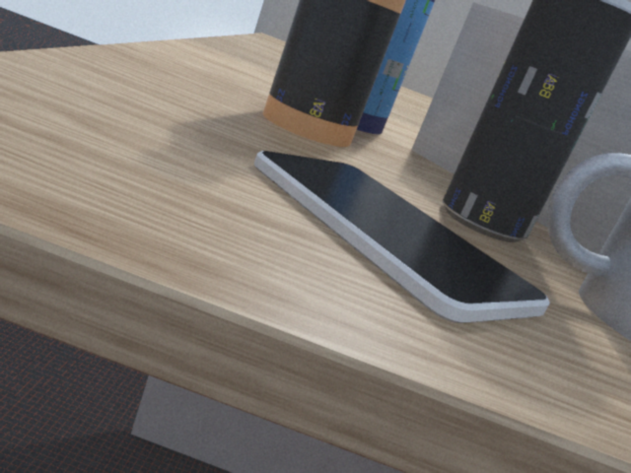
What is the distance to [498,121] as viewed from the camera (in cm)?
33.2

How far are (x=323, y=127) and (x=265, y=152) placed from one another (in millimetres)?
109

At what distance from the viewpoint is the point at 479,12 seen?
1.534 feet

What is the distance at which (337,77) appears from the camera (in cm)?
40.1

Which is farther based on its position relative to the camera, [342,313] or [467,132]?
[467,132]

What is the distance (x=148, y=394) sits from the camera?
126.7 centimetres

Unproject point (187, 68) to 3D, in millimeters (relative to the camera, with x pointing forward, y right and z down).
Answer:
(496, -101, -133)

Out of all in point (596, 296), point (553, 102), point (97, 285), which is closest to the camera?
point (97, 285)

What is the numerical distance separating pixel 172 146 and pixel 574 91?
20.1 cm

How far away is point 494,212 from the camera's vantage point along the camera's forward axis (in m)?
0.339

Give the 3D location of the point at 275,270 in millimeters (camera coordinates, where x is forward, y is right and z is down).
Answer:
(211, -13, 11)

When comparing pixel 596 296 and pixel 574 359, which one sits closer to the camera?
pixel 574 359

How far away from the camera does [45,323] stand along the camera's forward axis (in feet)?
0.600

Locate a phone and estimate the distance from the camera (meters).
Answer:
[404, 241], 0.260 meters

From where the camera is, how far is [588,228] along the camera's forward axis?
402mm

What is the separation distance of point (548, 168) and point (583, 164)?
5.5cm

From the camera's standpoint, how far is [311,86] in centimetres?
40.3

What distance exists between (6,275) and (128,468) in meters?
1.163
